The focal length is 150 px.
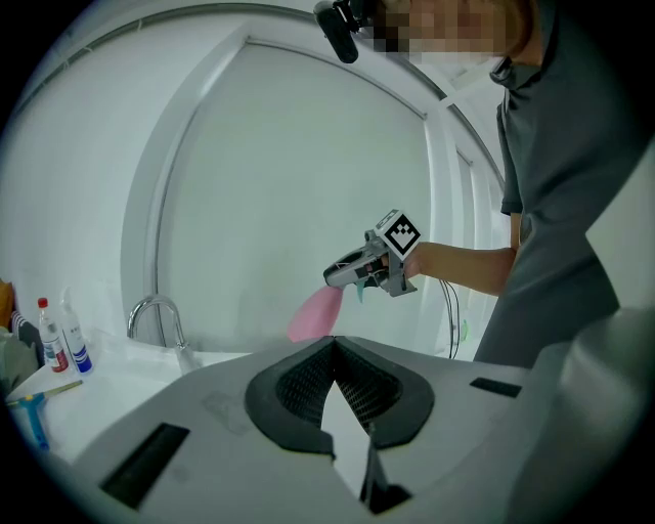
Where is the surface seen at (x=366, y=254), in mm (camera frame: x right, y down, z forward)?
(74, -17, 300)

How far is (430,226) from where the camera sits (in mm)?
1002

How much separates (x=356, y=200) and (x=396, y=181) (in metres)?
0.34

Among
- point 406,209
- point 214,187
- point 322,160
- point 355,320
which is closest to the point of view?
point 214,187

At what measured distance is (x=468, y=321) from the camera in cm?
138.9

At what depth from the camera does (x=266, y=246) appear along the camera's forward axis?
0.59m

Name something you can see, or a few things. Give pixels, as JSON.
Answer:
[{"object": "bottle", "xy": [316, 312]}]

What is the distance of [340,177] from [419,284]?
86.8 cm

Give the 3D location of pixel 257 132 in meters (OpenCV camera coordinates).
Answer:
(-0.313, -0.572, 0.523)

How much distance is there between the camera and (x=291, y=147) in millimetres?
589

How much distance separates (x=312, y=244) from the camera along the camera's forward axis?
670 millimetres

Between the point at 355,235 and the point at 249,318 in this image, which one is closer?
the point at 249,318

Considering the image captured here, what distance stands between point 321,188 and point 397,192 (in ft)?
1.61

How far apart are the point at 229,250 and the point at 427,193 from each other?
1.27 metres

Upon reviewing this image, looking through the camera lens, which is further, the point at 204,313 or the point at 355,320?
the point at 355,320

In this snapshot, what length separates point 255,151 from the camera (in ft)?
1.75

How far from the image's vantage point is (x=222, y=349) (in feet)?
1.77

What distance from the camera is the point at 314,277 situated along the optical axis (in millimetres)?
686
